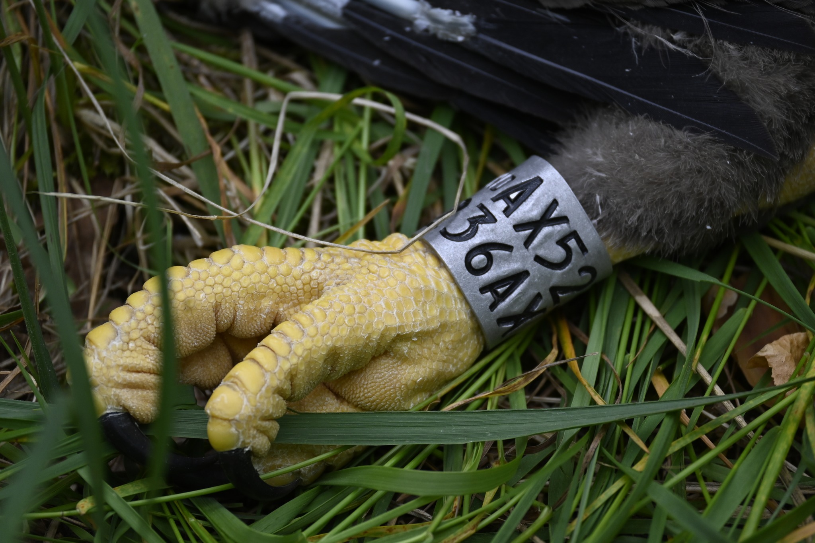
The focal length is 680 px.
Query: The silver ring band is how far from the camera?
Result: around 15.9 centimeters
